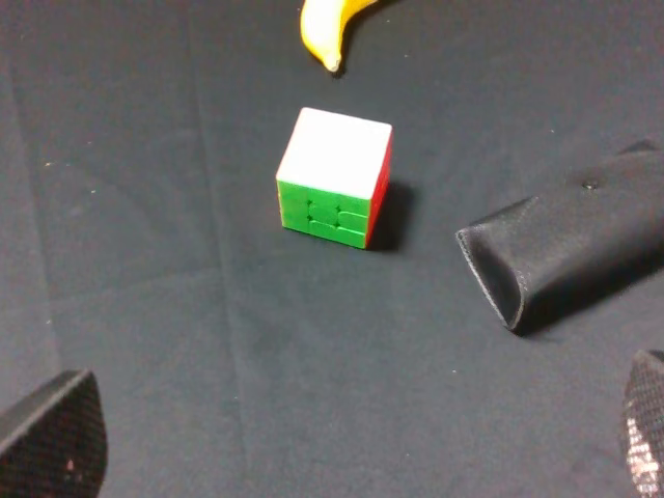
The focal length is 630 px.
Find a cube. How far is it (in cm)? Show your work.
Location: (334, 176)
Opposite edges: (316, 235), (349, 116)
Size in the image = √((349 - 316)² + (235 - 116)²) = 123 px
Real size ≈ 7.5 cm
Distance from the camera = focal length · real size / size in the image = 630 · 7.5 / 123 = 38.4 cm
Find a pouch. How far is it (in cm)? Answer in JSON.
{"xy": [571, 244], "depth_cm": 35.9}
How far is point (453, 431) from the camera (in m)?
0.340
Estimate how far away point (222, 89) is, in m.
0.464
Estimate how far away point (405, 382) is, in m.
0.353
